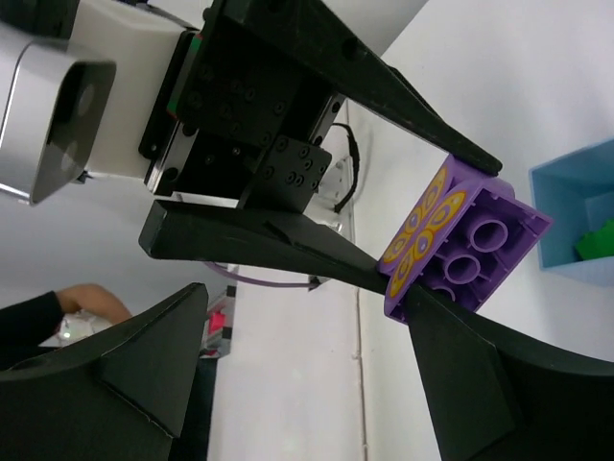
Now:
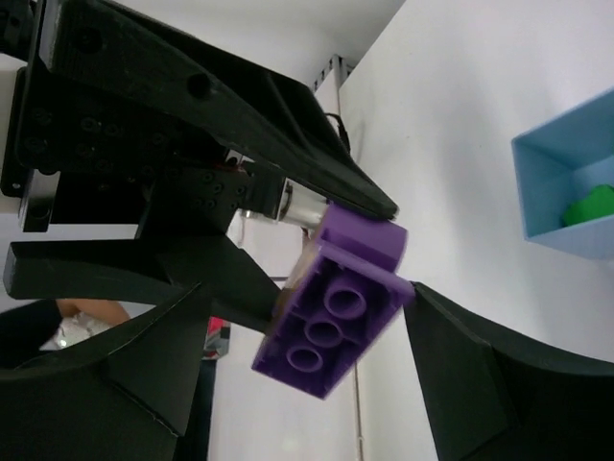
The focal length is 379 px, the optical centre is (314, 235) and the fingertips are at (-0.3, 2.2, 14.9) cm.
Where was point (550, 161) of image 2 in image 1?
[566, 191]
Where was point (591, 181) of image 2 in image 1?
[603, 211]
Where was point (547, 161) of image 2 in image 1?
[564, 191]
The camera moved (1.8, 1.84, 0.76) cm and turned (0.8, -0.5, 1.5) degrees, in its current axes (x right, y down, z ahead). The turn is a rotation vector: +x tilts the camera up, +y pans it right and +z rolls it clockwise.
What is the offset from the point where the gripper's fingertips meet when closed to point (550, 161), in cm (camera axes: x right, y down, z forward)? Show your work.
In image 1: (566, 191)
Lens distortion: small
Without the rotation = (566, 191) rotated by (-0.8, 0.5, -1.5) degrees = (569, 189)
Disparity in y = 189 - 161 = 28 px
Pixels from centre = 189 - 235 = -46 px
Depth = (focal length · move down - pixels from centre · move ahead) / disparity = (379 · 1.84 - (-46) · 0.76) / 28 = (697.36 - (-34.96)) / 28 = 732.32 / 28 = 26.2 cm
Right of the camera ≈ 16.6 cm
Down from the camera ≈ -5.1 cm
Offset = (right, down, depth) - fingertips = (16.6, -5.1, 26.2) - (-0.3, 2.2, 14.9) = (16.9, -7.3, 11.3) cm
Would closing now pinch that exact spot? no
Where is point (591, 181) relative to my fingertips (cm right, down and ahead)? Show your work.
In image 1: (603, 211)
Lens distortion: small
Without the rotation = (603, 211) rotated by (-0.8, 0.5, -1.5) degrees = (607, 209)
Disparity in y = 209 - 181 = 28 px
Pixels from centre = 209 - 235 = -26 px
Depth = (focal length · move down - pixels from centre · move ahead) / disparity = (379 · 1.84 - (-26) · 0.76) / 28 = (697.36 - (-19.76)) / 28 = 717.12 / 28 = 25.6 cm
Right of the camera ≈ 19.0 cm
Down from the camera ≈ -3.7 cm
Offset = (right, down, depth) - fingertips = (19.0, -3.7, 25.6) - (-0.3, 2.2, 14.9) = (19.3, -5.9, 10.7) cm
Would closing now pinch that exact spot? no
